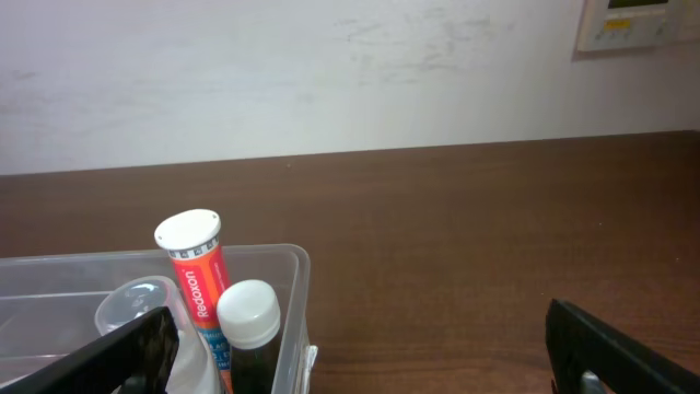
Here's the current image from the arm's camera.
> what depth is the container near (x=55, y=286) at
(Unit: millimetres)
257 mm
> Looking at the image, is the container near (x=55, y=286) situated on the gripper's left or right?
left
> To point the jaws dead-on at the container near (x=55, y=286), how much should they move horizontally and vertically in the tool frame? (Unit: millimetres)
214 mm left and 96 mm down
